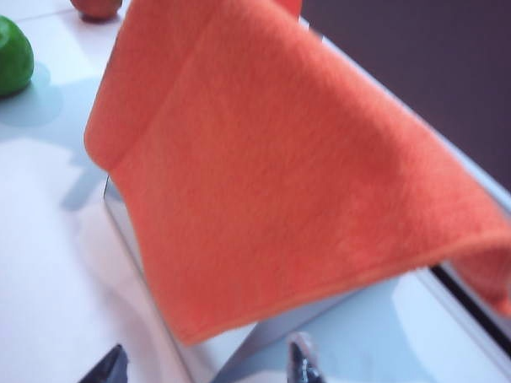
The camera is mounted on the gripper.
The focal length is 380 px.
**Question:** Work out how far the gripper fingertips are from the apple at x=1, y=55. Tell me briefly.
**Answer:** Straight-line range from the fingertips to the apple at x=1, y=55: 42.0cm.

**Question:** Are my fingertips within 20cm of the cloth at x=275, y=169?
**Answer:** yes

